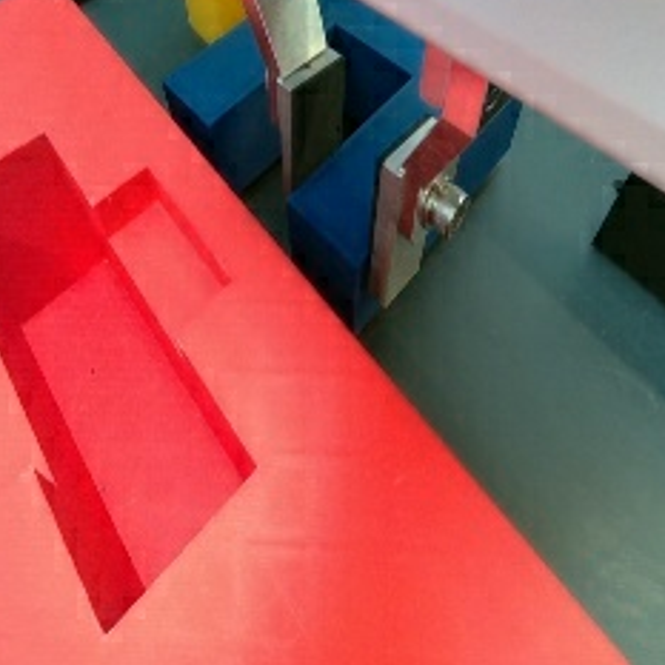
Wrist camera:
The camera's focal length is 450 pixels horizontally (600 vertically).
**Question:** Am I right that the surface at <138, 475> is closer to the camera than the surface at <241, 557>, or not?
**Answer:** no

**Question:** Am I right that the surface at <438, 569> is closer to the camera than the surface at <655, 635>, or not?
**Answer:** yes

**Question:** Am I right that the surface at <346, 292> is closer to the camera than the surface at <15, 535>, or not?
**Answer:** no

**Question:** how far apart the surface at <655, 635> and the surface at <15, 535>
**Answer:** 159 mm

